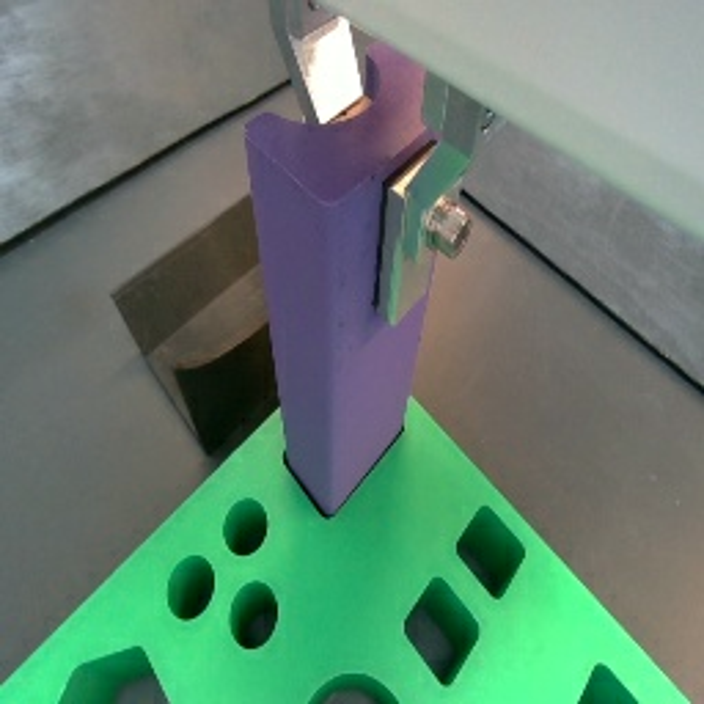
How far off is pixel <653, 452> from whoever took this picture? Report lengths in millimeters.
Approx. 293 millimeters
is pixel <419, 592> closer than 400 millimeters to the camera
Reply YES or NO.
YES
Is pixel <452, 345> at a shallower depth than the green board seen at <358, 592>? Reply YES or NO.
NO
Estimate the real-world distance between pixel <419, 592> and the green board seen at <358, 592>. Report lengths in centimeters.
Approx. 2.8 centimeters
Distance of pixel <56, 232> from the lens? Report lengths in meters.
Approx. 0.367 meters
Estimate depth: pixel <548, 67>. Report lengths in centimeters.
Approx. 6.2 centimeters
